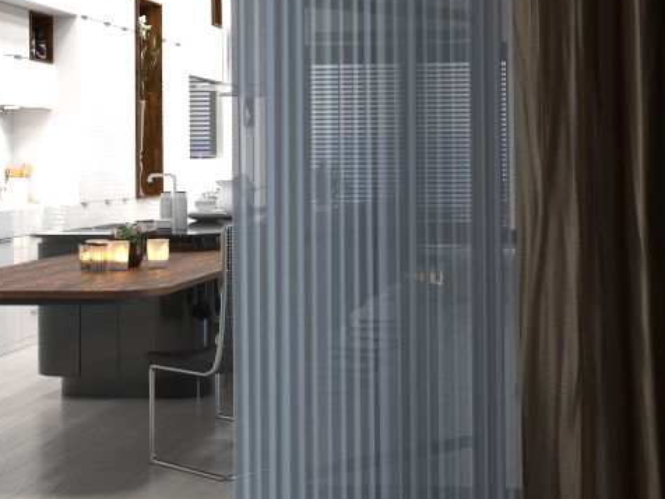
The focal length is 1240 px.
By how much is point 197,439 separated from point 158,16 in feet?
21.0

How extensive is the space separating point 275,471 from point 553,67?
0.90m

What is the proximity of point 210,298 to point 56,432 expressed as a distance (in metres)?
1.07

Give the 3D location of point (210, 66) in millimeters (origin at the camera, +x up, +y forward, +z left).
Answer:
(1912, 12962, 1271)

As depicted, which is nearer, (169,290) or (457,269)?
(457,269)

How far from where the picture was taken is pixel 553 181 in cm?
207

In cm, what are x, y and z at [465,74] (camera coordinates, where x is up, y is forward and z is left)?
(32, 222, -24)

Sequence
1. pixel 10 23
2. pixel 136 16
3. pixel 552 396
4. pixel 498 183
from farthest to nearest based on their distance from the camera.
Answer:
1. pixel 136 16
2. pixel 10 23
3. pixel 498 183
4. pixel 552 396

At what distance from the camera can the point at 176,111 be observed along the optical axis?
11.9 metres

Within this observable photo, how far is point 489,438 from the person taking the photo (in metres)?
2.26

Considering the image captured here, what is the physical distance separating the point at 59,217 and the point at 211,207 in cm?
175

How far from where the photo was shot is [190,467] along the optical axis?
5.26 m

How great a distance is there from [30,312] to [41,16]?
2.28 meters

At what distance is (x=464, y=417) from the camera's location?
2.28 meters

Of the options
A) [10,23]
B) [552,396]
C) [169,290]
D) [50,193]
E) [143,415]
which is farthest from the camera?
[50,193]

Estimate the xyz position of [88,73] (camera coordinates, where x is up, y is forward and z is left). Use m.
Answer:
(1.38, 9.77, 1.89)

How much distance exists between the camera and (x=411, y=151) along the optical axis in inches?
88.4

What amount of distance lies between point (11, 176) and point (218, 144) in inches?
163

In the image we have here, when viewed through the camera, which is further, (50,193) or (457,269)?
(50,193)

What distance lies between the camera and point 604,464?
2.13m

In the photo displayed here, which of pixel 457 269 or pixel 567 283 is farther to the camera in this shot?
pixel 457 269

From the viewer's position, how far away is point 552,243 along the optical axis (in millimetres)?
2072

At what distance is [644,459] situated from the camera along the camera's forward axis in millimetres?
2076
